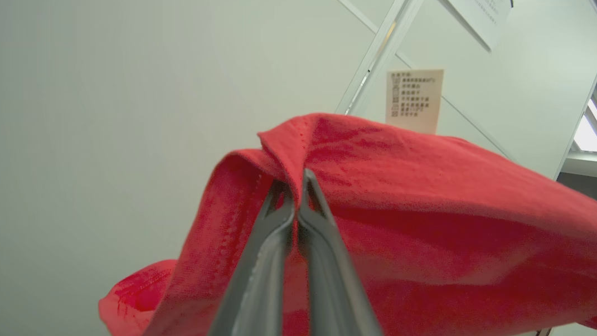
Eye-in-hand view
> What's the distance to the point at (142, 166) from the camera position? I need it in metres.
roughly 0.421m
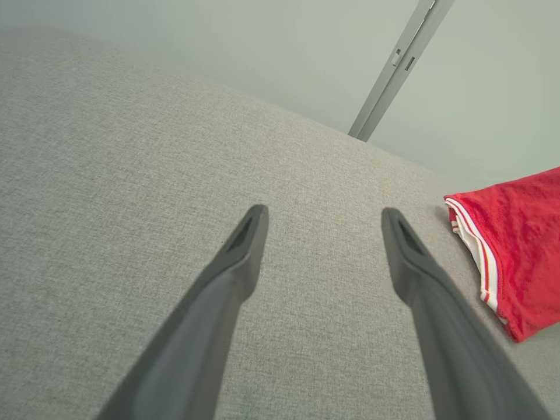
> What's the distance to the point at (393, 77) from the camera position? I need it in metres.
roughly 0.676m
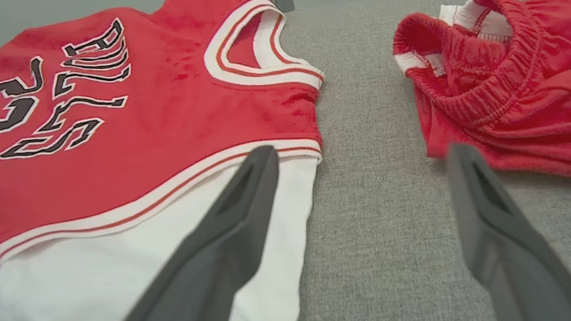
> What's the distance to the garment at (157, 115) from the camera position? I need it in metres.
roughly 0.281m
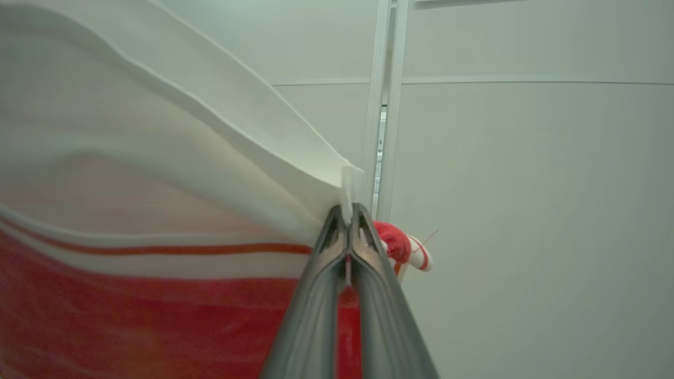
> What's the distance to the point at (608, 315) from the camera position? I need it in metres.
roughly 0.445m
